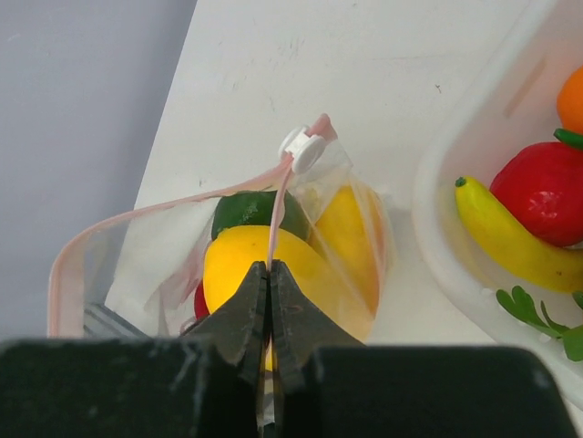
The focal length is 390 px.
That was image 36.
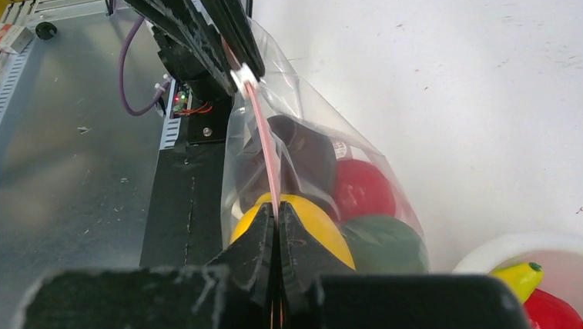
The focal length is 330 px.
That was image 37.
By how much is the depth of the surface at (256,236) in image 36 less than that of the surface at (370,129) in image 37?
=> 277 mm.
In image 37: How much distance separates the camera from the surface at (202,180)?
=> 481 mm.
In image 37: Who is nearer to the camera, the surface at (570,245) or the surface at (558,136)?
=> The surface at (570,245).
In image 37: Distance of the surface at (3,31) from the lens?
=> 689 mm.
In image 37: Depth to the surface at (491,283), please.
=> 33 mm.
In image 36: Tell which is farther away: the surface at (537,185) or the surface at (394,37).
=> The surface at (394,37).
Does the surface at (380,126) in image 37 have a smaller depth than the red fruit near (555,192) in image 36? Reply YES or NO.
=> NO.
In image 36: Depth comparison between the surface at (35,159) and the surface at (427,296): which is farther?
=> The surface at (35,159).
